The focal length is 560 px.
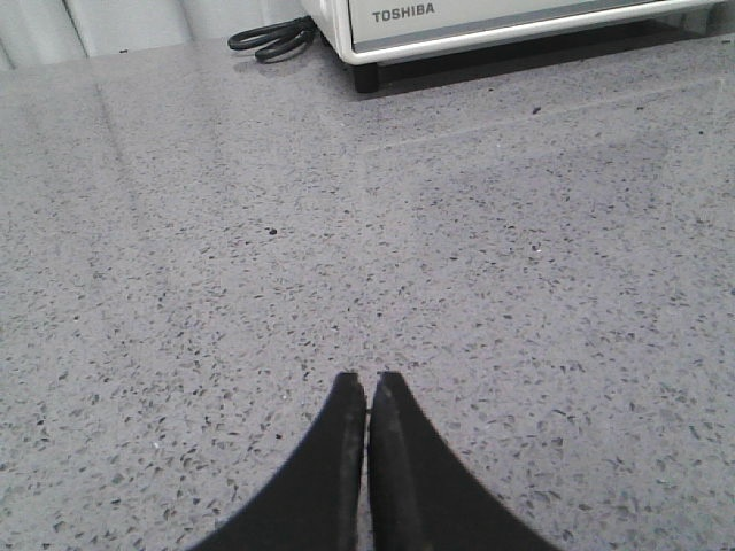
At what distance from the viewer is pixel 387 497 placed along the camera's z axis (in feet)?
0.25

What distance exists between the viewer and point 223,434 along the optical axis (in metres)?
0.17

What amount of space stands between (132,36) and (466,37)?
386mm

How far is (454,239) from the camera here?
24.3 cm

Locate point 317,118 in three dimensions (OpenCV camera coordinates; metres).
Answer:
(-0.034, -0.090, 0.380)

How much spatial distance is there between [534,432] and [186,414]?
0.10 metres

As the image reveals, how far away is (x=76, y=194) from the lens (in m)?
0.32

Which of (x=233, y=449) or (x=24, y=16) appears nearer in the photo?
(x=233, y=449)

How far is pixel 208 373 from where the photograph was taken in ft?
0.63

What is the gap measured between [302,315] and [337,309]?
0.043 ft

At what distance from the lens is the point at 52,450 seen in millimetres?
174

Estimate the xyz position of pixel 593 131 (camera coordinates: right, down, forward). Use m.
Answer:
(0.124, -0.067, 0.314)

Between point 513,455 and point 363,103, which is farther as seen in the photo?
point 363,103

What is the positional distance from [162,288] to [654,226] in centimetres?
20.5

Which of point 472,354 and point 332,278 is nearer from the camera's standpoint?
point 472,354

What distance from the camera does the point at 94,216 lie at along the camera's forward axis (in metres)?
0.30

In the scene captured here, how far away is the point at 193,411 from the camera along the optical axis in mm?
180
